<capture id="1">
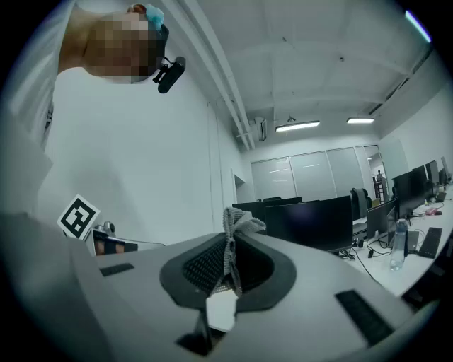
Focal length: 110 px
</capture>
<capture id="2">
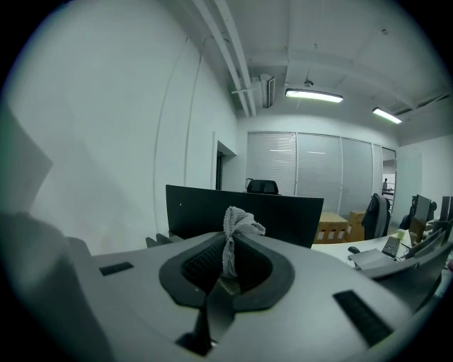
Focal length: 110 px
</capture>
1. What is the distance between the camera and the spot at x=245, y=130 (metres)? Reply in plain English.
It's 2.56 metres away.
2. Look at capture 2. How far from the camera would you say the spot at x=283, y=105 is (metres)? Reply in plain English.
The depth is 2.24 metres.
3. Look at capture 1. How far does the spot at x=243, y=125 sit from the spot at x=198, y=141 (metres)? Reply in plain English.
Best guess: 1.76 metres.
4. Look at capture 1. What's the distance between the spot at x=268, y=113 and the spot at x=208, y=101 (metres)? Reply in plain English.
2.11 metres or so.
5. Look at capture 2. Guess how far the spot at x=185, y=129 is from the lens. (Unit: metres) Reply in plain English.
That's 0.90 metres.
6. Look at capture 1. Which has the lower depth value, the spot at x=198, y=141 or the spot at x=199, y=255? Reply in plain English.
The closer one is the spot at x=199, y=255.
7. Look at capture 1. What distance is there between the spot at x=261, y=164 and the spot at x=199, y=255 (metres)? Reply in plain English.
Just about 3.36 metres.
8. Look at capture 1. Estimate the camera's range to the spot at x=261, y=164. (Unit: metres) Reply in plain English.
Close to 3.22 metres.
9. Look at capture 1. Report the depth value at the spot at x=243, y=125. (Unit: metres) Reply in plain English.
It's about 2.43 metres away.
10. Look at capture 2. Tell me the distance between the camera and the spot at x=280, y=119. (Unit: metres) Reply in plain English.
About 2.29 metres.
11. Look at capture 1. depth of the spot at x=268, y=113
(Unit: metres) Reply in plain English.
It's about 2.82 metres away.
